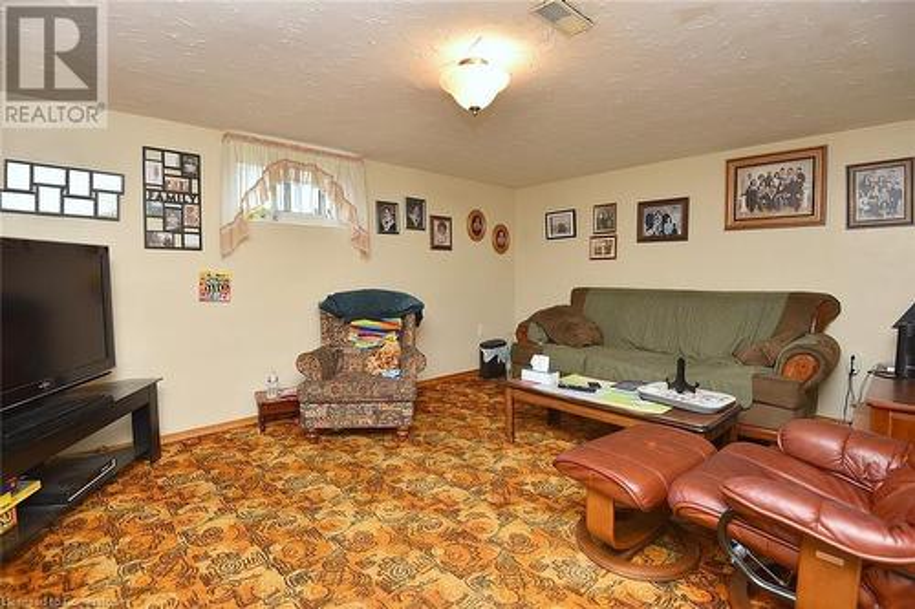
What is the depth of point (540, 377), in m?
3.03
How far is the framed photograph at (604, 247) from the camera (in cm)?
483.6
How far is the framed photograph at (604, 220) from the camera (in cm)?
479.5
